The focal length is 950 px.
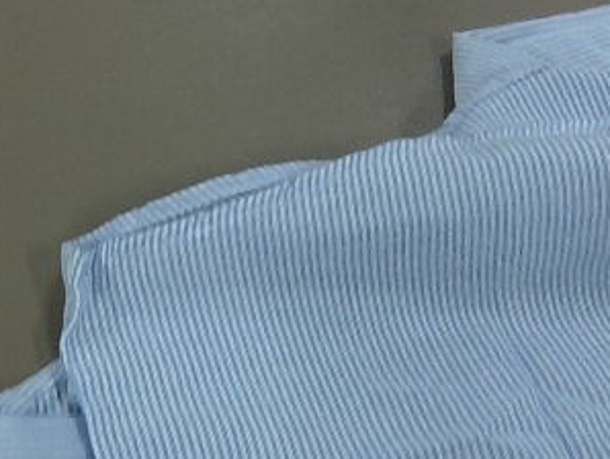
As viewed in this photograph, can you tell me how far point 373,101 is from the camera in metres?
0.346

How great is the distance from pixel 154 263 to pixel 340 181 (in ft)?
0.200

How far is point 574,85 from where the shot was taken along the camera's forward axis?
1.112ft

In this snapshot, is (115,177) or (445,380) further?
(115,177)

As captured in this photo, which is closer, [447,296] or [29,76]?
[447,296]

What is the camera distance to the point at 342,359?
282 mm

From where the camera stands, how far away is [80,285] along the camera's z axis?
0.275m

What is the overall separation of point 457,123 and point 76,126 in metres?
0.129

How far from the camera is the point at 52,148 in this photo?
12.33 inches

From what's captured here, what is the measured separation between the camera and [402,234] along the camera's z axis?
289mm

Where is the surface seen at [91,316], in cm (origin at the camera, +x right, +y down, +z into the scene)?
(-6.2, 2.5, 27.2)

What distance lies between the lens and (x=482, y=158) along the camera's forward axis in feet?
0.973

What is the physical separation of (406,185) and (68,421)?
0.121 m

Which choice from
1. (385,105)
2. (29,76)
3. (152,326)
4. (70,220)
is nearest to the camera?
(152,326)

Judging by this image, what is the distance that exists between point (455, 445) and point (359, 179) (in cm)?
8.2

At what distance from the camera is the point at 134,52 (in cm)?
33.6

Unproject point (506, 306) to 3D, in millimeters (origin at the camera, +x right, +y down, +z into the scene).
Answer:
(61, 24, 299)

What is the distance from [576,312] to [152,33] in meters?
0.172

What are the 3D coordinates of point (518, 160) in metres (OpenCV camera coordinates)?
(0.064, -0.021, 0.299)

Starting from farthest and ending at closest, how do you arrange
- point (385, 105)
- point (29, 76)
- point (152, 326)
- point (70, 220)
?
point (385, 105)
point (29, 76)
point (70, 220)
point (152, 326)

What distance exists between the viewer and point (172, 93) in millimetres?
331

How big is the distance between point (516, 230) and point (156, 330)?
11.3 cm
